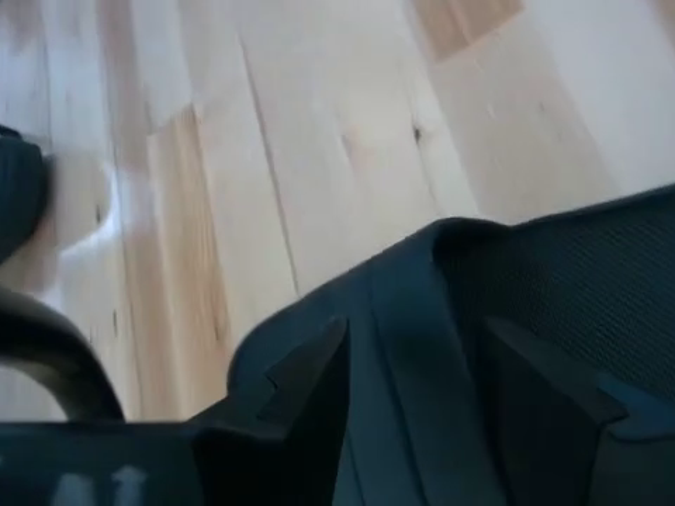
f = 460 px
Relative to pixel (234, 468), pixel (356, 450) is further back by eight centimetres.
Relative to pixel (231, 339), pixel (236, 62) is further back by three centimetres.
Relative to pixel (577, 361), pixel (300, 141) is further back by fifteen centimetres.
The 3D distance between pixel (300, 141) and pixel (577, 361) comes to eighteen centimetres.
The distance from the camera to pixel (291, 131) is twenty-three centimetres.
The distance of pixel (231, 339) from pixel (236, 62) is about fifteen centimetres.
